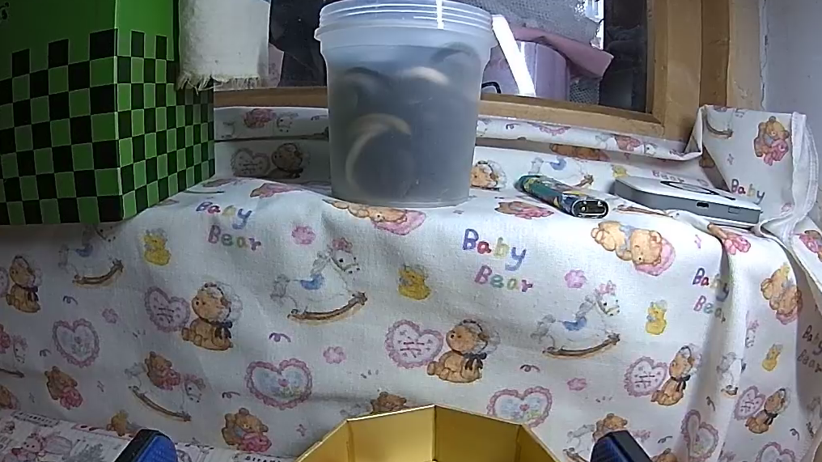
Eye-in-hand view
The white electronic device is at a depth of 25 cm.
